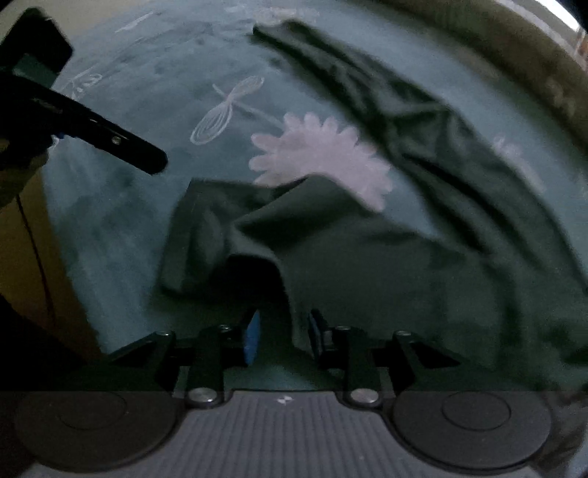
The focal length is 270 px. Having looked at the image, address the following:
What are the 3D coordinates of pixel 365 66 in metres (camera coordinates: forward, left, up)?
(0.336, -0.126, 0.285)

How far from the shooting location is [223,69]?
0.329 metres

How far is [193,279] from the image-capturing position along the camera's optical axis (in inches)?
8.00

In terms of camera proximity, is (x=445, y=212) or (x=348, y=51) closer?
(x=445, y=212)

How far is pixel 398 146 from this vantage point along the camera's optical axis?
0.886ft

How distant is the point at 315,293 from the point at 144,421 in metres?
0.150

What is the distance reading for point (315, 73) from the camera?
1.057ft

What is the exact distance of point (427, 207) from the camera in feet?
0.795

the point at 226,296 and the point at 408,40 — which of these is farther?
the point at 408,40

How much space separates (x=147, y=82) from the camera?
0.327 metres

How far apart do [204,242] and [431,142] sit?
27.8 cm

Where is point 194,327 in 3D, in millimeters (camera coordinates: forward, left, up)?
(194, 67, -56)

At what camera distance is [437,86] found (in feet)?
1.114

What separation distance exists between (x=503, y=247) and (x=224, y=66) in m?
0.430

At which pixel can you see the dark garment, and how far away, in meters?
(368, 265), 0.206 meters

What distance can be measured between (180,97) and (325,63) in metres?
0.206

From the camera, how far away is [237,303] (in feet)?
0.663

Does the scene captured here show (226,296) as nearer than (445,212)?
Yes
